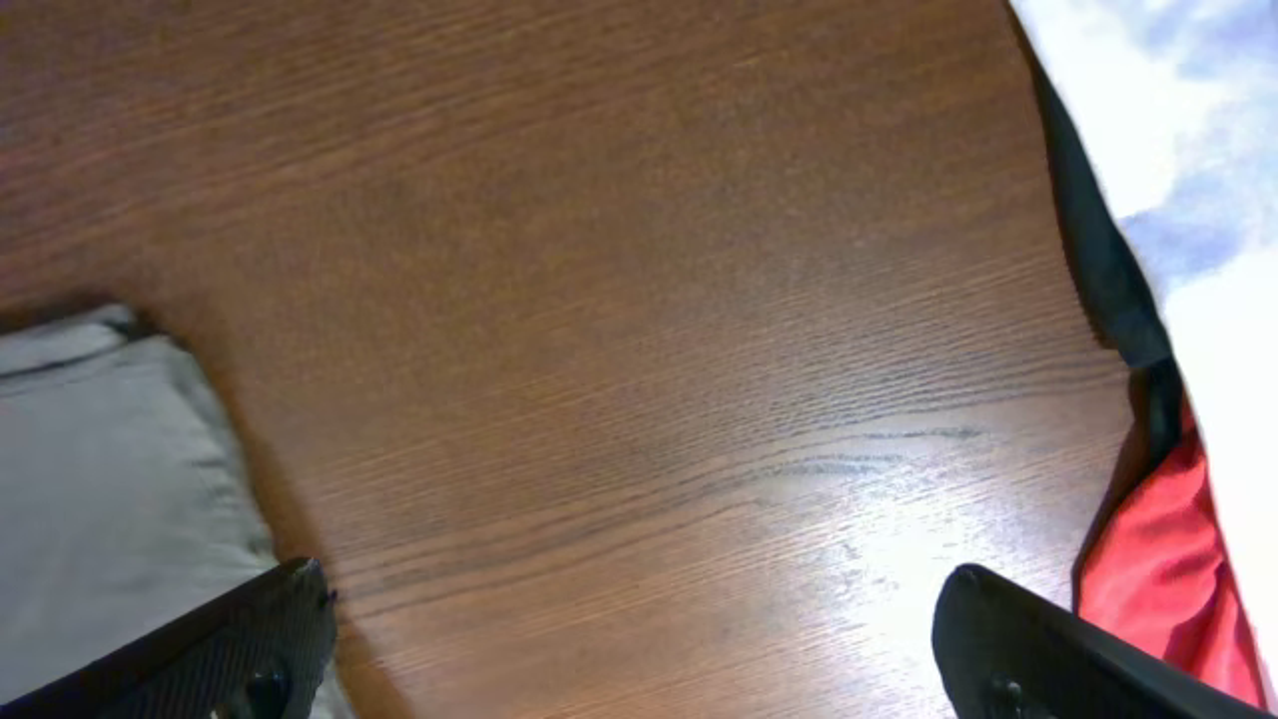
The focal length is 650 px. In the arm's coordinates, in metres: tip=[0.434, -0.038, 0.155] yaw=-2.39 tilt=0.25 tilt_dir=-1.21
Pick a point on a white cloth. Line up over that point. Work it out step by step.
White cloth: pixel (1161, 66)
Going straight down, the gripper lands at: (595, 362)
Offset right in the picture ≈ 0.196 m
Offset up in the picture ≈ 0.109 m
Picture right, in the arm's axes = (cos(yaw), sin(yaw)) = (cos(-2.39), sin(-2.39)) = (-0.731, -0.683)
Picture up, in the arm's axes = (-sin(yaw), cos(yaw)) = (0.683, -0.731)
Move = offset right × picture right + offset up × picture up = 0.196 × (-0.731, -0.683) + 0.109 × (0.683, -0.731) = (-0.069, -0.214) m
New position = tip + move = (0.434, -0.038) + (-0.069, -0.214) = (0.365, -0.252) m
Distance to move = √((-0.069)² + (-0.214)²) = 0.225 m
Lined up to begin with (within 0.02 m)? 0.225 ≥ 0.02, so no
